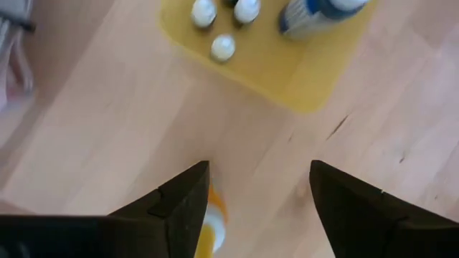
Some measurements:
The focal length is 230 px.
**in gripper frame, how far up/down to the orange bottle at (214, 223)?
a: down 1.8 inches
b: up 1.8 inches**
a

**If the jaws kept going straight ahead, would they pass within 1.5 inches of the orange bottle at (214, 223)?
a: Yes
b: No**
b

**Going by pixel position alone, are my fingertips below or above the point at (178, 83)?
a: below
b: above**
a

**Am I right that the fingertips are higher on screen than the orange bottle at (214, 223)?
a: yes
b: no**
a

